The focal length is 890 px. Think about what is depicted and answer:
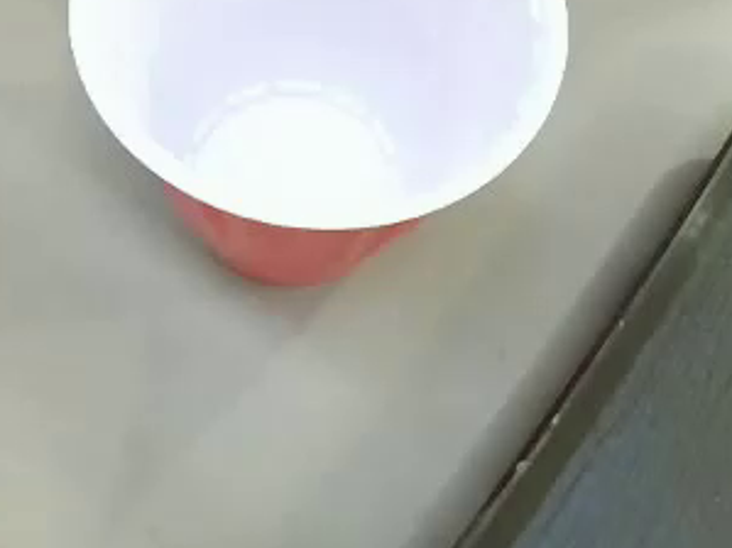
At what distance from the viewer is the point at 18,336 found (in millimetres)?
247

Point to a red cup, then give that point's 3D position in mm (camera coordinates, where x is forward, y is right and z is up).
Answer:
(314, 40), at (243, -14, 66)

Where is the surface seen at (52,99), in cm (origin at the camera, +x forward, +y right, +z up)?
(26.8, -9.9, 5.7)

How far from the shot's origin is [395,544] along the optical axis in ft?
0.804

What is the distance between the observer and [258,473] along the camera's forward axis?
0.246m

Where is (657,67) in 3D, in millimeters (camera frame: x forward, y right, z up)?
(300, 103, 75)

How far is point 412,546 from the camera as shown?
245mm

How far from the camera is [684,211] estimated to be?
28.5 centimetres

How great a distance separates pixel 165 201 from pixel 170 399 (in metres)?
0.060

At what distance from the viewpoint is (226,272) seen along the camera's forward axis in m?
0.260

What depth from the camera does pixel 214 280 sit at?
259 mm

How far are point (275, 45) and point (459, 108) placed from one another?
63 millimetres

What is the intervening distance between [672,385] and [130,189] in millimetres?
177

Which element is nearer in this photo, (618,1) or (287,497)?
(287,497)

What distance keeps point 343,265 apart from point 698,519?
136 millimetres

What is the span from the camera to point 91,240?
258 mm

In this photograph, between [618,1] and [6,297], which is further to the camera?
[618,1]
